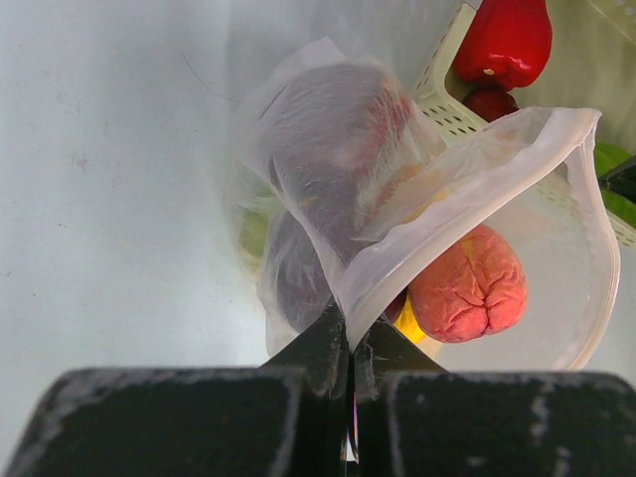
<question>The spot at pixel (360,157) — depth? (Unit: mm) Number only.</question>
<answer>195</answer>
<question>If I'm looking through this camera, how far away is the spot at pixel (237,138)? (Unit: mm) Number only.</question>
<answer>340</answer>
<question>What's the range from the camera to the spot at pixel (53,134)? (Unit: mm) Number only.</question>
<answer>314</answer>
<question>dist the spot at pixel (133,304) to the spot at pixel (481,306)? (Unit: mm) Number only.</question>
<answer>258</answer>
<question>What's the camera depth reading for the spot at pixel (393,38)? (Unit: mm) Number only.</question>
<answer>356</answer>
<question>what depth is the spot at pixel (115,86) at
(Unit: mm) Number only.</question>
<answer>319</answer>
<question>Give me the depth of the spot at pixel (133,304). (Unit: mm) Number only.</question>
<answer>338</answer>
